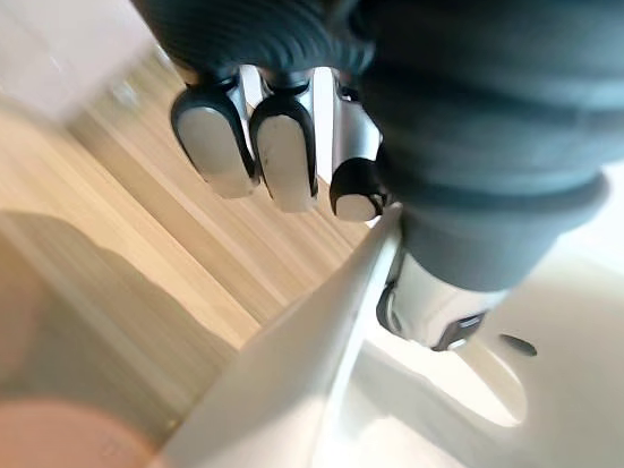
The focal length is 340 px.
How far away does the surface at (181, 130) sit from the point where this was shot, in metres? 0.077 meters, roughly.
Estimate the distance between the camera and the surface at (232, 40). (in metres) The depth is 0.074 meters.
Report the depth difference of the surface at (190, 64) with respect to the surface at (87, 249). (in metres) Roughly -0.042 meters.
